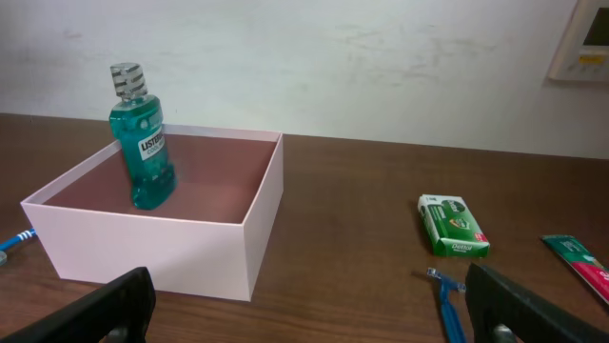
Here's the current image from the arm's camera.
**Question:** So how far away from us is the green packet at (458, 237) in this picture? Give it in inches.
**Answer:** Close to 13.2 inches.

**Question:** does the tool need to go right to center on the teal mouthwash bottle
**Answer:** no

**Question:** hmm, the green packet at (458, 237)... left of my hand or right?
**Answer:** Going by the photo, right.

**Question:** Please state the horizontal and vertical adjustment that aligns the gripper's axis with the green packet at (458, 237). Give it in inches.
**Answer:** Move 6.6 inches to the right and 5.3 inches down.

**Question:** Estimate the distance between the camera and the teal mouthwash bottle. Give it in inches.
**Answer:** 13.4 inches.

